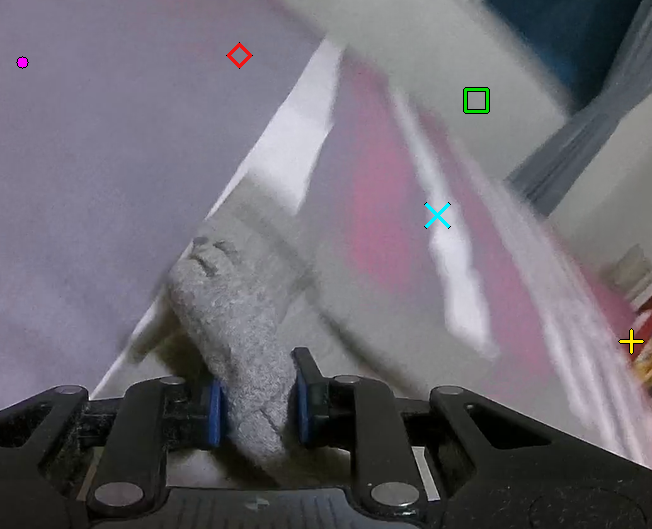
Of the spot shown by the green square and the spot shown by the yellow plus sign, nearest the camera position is the spot shown by the yellow plus sign.
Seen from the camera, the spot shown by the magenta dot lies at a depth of 204 millimeters.
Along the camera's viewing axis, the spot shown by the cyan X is 475 millimeters out.
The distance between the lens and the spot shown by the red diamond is 438 millimeters.
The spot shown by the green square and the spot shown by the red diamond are 1718 millimeters apart.
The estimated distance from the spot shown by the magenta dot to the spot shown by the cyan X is 397 millimeters.
